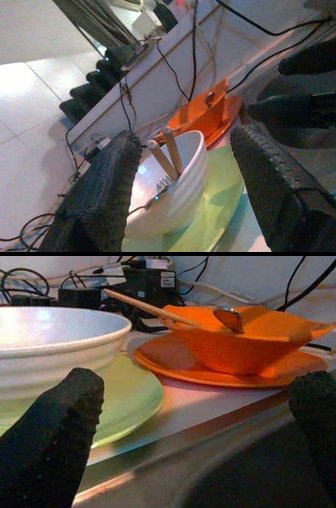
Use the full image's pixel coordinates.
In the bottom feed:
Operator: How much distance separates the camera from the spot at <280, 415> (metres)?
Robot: Depth: 0.255 m.
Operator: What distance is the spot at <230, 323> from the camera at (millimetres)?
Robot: Estimated at 240 mm.
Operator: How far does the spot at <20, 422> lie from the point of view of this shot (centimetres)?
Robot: Roughly 6.9 cm.
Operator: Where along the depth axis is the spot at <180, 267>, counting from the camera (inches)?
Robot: Around 27.5 in.
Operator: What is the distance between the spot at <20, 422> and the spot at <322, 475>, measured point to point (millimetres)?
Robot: About 81 mm apart.
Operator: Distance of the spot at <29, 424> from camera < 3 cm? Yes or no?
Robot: No.
